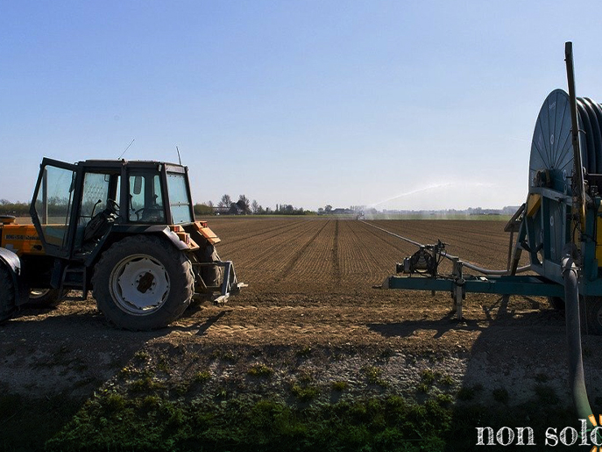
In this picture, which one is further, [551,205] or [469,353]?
[551,205]

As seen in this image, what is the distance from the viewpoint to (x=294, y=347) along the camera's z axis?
7.32 m

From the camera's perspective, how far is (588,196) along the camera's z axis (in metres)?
7.37

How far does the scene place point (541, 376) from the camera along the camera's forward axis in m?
6.54

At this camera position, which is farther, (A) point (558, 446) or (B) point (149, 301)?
(B) point (149, 301)

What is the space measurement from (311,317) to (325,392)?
2943 millimetres

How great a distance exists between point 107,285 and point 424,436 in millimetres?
4909

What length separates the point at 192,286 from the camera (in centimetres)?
833

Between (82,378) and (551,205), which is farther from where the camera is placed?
(551,205)

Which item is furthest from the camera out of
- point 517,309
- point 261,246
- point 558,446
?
point 261,246

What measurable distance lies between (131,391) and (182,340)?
3.39ft

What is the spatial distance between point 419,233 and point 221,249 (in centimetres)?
2106

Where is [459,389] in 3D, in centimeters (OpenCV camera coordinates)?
(184, 189, 646)

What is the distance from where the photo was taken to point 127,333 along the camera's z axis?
27.1 feet

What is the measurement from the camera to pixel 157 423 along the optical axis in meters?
6.38

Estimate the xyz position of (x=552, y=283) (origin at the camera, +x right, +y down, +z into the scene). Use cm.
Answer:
(392, 91, 855)

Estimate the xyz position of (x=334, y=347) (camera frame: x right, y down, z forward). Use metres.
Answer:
(0.44, 1.55, 7.32)

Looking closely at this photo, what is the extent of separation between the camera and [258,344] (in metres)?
7.45

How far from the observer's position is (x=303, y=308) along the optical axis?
10.4 m

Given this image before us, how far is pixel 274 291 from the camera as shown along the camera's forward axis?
12.6m

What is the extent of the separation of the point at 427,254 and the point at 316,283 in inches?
186

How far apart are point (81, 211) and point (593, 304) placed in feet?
25.1

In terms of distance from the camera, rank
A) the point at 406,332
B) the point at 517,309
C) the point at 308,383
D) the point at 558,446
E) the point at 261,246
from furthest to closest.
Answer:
the point at 261,246 → the point at 517,309 → the point at 406,332 → the point at 308,383 → the point at 558,446
